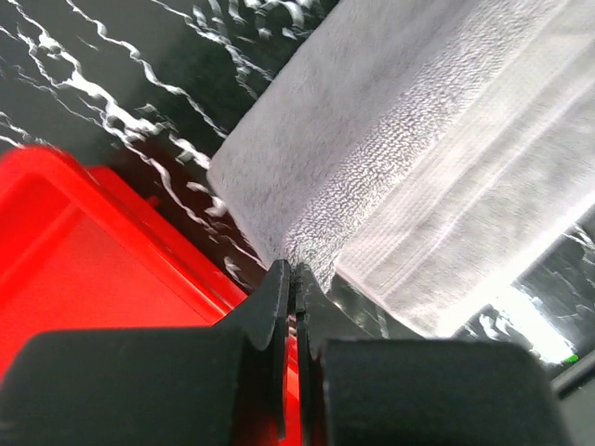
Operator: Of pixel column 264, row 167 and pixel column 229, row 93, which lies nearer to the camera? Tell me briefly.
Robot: Pixel column 264, row 167, by the look of it.
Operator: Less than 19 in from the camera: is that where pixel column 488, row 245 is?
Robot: Yes.
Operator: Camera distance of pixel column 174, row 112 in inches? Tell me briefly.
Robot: Roughly 9.9 in from the viewpoint.
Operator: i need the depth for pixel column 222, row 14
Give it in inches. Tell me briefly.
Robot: I'd estimate 9.3 in.
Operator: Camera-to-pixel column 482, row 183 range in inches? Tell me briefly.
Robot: It's 10.4 in away.
